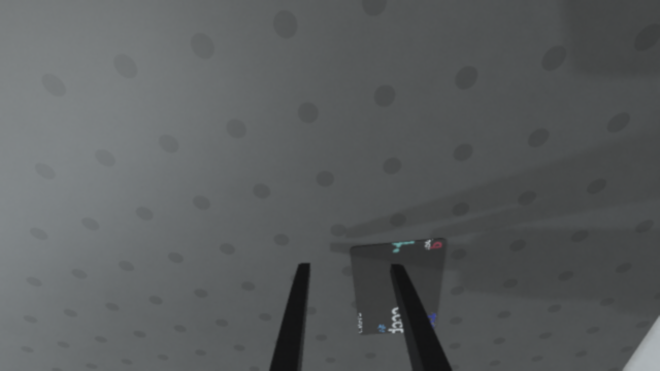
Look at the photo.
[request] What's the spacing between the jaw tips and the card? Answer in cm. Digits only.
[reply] 4.1
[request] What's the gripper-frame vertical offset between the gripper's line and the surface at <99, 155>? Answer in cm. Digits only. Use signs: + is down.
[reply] -5.5
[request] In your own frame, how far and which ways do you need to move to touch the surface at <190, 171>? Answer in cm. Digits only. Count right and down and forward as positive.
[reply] (-7.7, -4.6, 1.4)
